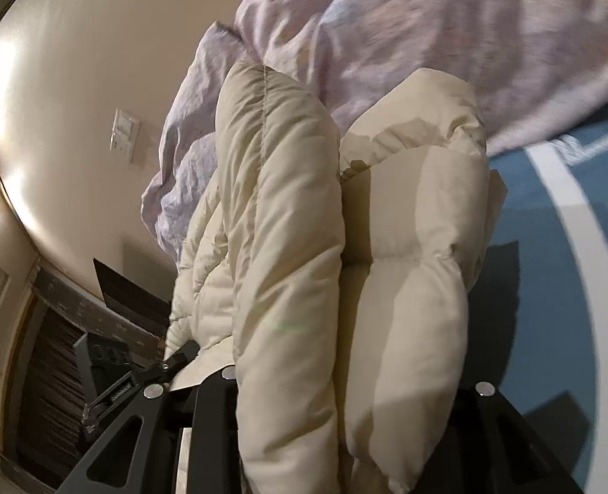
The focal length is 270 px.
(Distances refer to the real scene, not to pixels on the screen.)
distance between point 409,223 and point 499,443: 7.0 cm
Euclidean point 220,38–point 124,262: 133.6 cm
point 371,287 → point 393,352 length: 2.1 cm
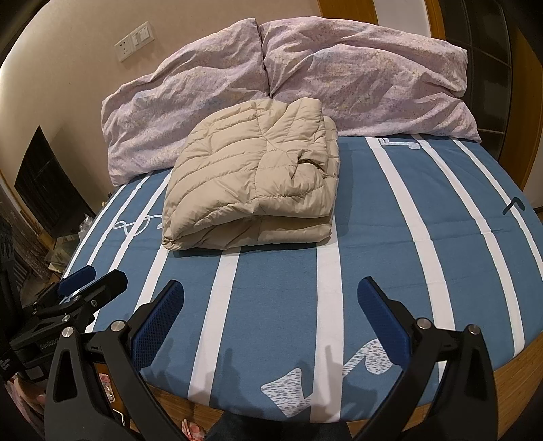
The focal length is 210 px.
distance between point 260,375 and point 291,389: 3.5 cm
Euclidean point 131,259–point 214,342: 24.8 cm
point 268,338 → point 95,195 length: 123.6 cm
